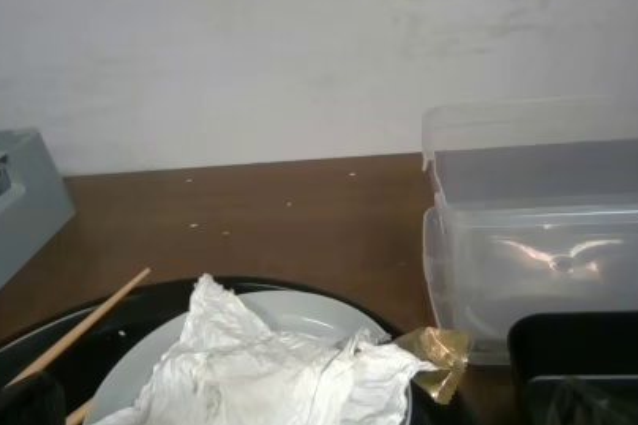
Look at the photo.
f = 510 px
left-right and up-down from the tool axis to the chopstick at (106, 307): Left: 14.9 cm; down: 15.2 cm.
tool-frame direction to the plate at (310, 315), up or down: Down.
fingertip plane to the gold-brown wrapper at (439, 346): 15.1 cm.
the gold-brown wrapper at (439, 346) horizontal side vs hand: Right.
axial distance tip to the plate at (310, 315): 22.6 cm.
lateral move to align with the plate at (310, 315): Right: 0.3 cm.
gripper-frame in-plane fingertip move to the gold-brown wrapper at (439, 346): Right: 7.3 cm; down: 10.9 cm.
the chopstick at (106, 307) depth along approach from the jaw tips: 24.7 cm.
